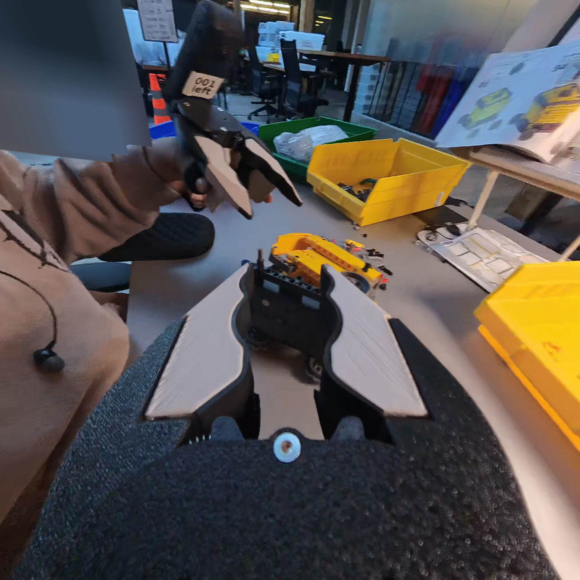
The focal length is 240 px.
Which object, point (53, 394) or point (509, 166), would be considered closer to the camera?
point (53, 394)

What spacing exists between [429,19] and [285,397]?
5922 mm

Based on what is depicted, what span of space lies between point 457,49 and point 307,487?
5516 mm

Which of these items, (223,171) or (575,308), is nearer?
(223,171)

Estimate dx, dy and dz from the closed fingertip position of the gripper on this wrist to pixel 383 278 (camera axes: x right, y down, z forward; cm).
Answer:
(14.9, -0.3, 23.5)

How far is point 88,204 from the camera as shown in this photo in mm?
312

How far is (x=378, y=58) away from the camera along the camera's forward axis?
2683mm

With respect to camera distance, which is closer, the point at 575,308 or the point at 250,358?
the point at 250,358

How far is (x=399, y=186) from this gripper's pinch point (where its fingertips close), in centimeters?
41.8

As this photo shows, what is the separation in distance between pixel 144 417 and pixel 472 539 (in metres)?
0.070

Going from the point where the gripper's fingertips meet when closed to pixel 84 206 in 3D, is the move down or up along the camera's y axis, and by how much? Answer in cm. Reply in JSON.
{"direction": "up", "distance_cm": 9.2}

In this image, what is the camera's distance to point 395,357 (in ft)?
0.253

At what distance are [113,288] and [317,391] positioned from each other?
406 mm

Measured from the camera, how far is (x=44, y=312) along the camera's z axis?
0.189 m

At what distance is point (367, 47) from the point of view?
4.848 m

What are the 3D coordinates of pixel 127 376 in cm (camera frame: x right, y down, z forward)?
(-4.7, 2.5, 7.1)

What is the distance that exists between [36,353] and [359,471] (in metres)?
0.230

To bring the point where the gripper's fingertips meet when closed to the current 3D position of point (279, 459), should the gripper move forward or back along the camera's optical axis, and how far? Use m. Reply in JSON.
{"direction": "back", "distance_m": 0.102}

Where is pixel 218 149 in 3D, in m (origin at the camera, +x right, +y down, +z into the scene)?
(-0.074, -0.146, 0.253)

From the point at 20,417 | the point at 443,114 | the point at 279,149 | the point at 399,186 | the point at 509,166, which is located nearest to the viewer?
the point at 20,417

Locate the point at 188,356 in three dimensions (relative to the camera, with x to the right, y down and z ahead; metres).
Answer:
(-0.032, 0.021, 0.077)

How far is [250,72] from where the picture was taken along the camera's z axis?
4925mm

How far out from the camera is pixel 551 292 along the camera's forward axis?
297 millimetres

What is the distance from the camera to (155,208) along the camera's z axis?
0.343m

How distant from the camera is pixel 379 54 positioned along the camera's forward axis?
4651 mm

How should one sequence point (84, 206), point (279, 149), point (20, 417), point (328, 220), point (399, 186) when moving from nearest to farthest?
1. point (20, 417)
2. point (84, 206)
3. point (399, 186)
4. point (328, 220)
5. point (279, 149)

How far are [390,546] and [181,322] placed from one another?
8.2 centimetres
